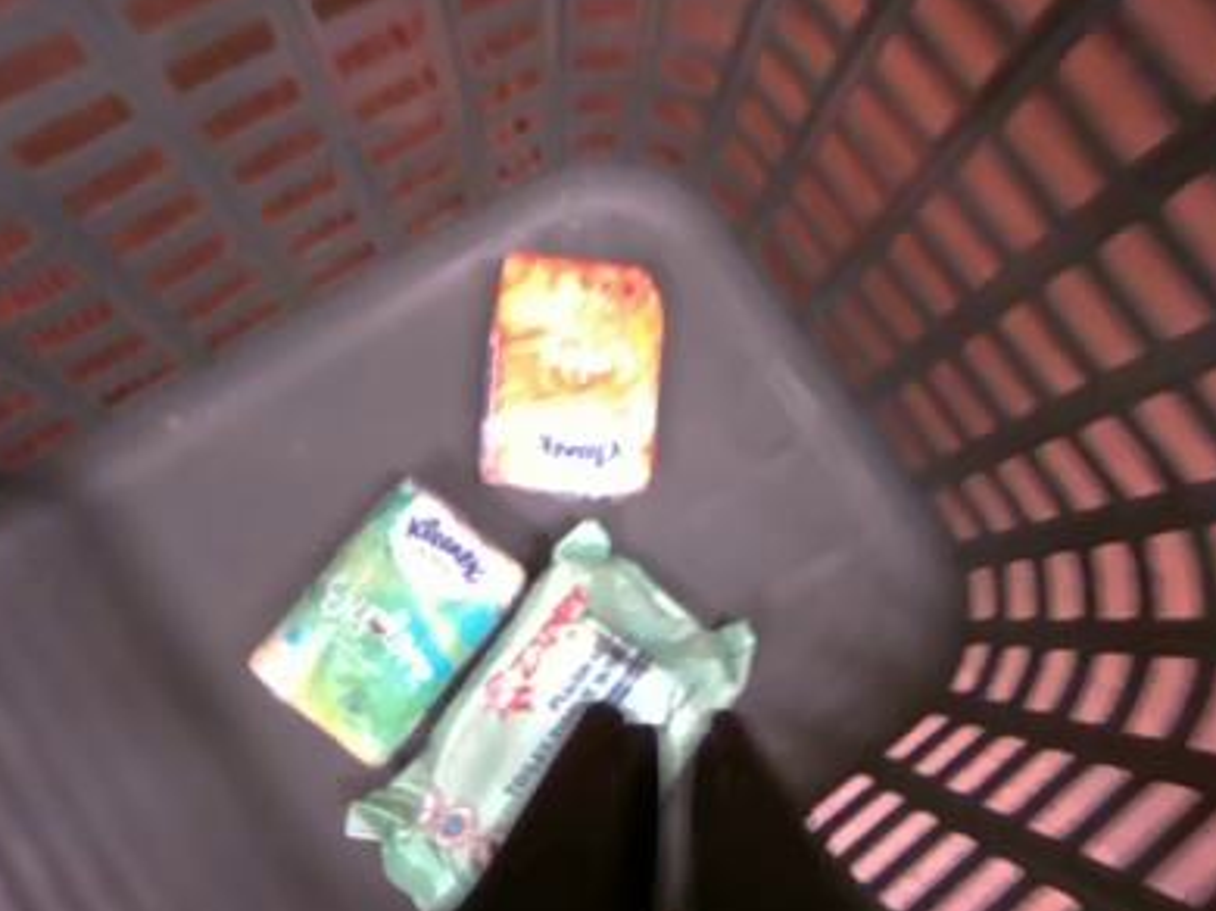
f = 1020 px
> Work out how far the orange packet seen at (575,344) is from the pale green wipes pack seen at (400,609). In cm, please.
10.4 cm.
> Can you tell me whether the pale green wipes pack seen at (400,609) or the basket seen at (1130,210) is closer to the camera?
The basket.
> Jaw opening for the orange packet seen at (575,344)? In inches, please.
2.2 in.
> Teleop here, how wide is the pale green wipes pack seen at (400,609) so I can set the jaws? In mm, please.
51 mm.
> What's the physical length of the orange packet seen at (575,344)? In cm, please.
8.3 cm.
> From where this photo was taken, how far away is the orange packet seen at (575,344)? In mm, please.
346 mm.
